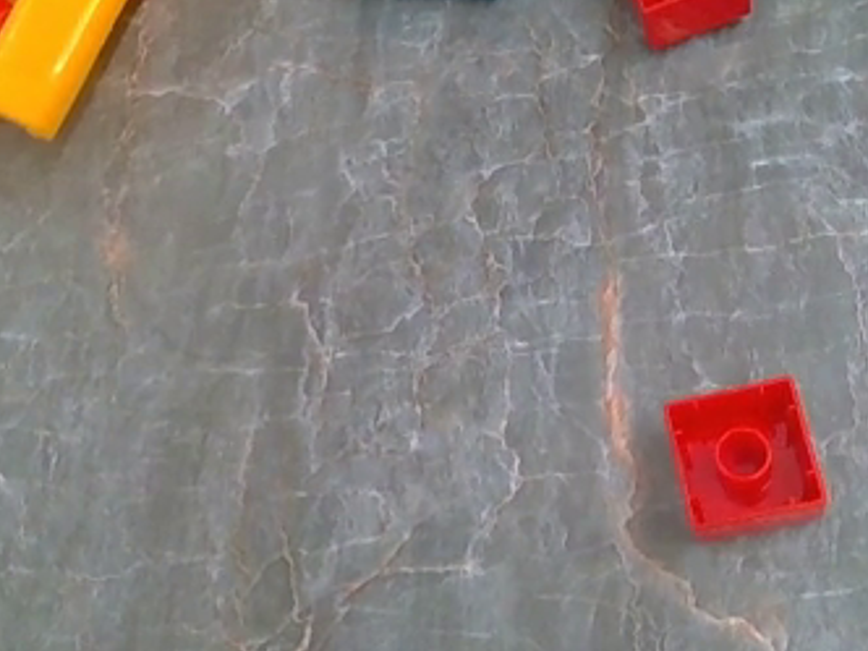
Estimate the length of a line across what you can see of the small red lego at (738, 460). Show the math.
Actual span: about 3.1 cm
Endpoints: (681, 474), (810, 444)
Span in pixels = sqrt((810 - 681)^2 + (474 - 444)^2) = 132 px
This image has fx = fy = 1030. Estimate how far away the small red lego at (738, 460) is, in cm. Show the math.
Distance from the camera = focal length * actual span / span in pixels = 1030 * 3.1 / 132 = 24.2 cm
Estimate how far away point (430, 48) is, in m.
0.34
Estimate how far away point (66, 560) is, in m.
0.31
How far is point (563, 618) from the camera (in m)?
0.26
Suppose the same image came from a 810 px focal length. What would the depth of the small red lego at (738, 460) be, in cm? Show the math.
Distance from the camera = focal length * actual span / span in pixels = 810 * 3.1 / 132 = 19.0 cm
